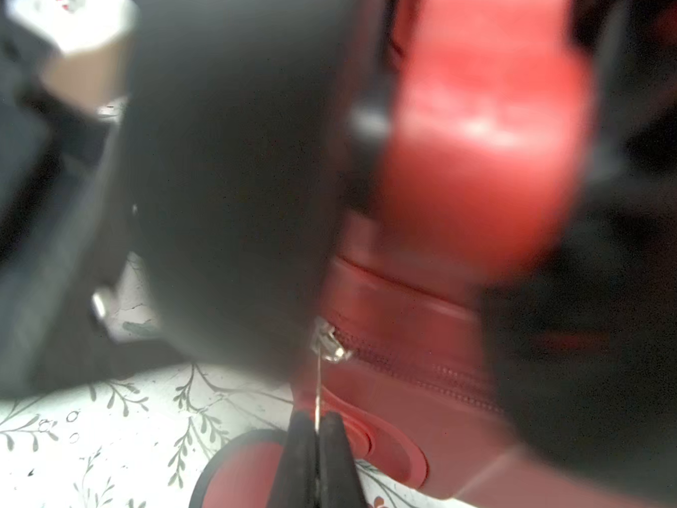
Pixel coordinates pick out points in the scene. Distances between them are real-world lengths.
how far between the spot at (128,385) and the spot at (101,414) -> 19 mm
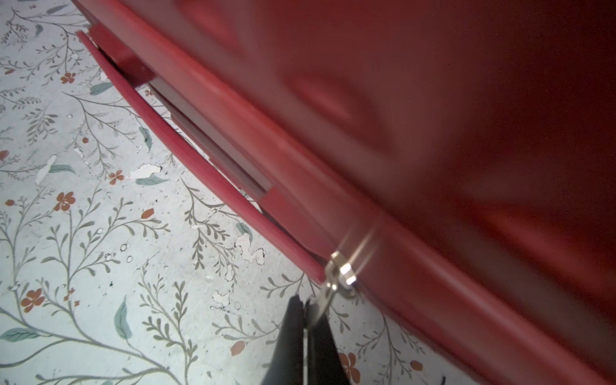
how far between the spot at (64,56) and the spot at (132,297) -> 326 mm
